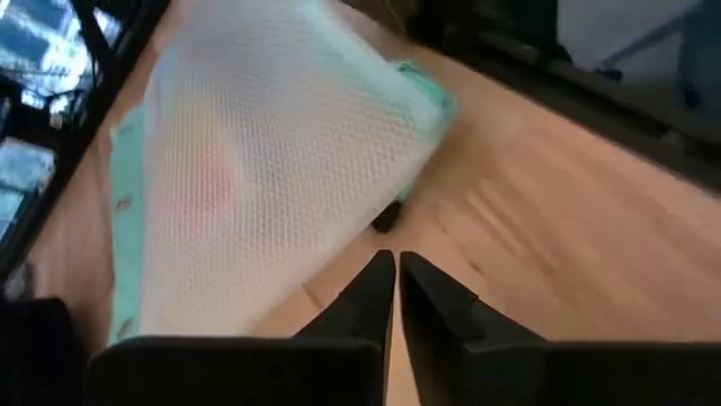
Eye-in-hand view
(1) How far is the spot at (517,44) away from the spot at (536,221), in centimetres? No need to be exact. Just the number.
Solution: 8
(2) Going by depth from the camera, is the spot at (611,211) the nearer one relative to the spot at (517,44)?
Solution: yes
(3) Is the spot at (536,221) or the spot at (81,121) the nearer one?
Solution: spot at (536,221)
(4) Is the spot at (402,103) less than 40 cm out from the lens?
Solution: yes
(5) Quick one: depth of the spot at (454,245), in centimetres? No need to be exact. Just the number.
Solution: 16
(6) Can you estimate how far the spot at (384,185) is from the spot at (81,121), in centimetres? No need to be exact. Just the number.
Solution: 57
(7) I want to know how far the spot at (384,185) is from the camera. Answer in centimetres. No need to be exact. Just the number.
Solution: 16
